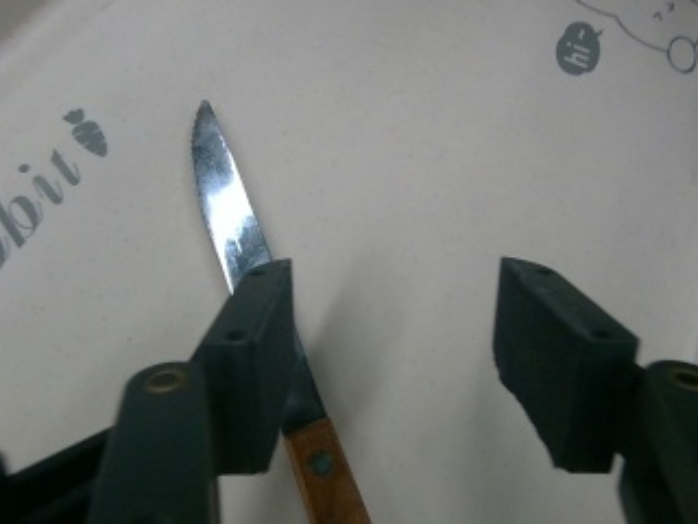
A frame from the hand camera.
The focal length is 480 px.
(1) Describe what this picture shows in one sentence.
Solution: A knife with a serrated blade and a wooden handle lies on a pale surface printed with grey lettering and drawings, with the two dark jaws of a gripper in front of it.
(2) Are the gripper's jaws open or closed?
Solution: The gripper's jaws are open.
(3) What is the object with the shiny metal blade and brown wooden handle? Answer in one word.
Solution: Knife
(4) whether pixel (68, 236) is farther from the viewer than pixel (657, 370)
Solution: yes
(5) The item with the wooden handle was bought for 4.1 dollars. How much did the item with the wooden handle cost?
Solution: It cost 4.1 dollars.
